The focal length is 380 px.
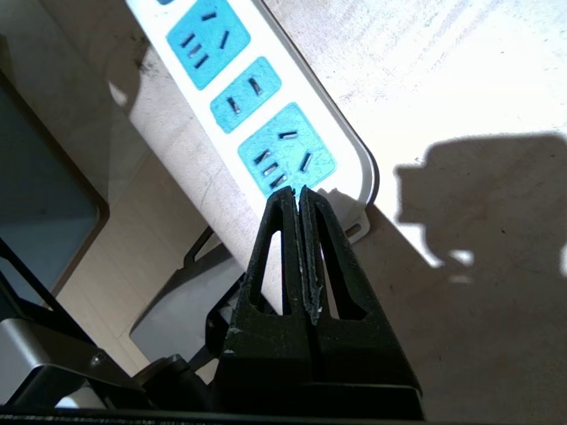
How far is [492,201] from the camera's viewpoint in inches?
6.08

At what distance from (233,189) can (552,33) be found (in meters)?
0.148

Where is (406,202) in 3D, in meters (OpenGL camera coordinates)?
(0.053, 0.004, -0.167)

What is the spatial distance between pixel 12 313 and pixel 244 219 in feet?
0.776

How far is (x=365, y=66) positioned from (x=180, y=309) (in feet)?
2.207

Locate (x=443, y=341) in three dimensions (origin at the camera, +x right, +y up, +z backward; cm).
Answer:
(6.8, -5.5, -16.3)

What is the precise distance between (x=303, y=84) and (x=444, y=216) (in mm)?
83

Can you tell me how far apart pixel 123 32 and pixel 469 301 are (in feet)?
0.771

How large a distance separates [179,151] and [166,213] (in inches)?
39.56

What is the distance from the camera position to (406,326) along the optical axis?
0.169 metres

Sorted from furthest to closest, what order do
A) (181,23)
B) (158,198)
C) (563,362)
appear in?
1. (158,198)
2. (181,23)
3. (563,362)

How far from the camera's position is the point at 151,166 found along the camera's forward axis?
118.1cm

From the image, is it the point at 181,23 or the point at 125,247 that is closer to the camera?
the point at 181,23

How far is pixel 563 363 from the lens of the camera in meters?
0.148

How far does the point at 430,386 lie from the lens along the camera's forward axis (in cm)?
16.6

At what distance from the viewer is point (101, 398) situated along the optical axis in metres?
0.298

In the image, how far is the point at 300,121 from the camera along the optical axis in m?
0.168

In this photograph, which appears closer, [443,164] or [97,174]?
[443,164]

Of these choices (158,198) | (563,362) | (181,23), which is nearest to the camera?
(563,362)

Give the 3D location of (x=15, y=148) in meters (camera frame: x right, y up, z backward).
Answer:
(-0.835, 0.199, -1.118)

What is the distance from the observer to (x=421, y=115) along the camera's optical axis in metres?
0.163

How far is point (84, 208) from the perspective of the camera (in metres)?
1.206

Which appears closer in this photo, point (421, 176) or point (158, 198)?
point (421, 176)
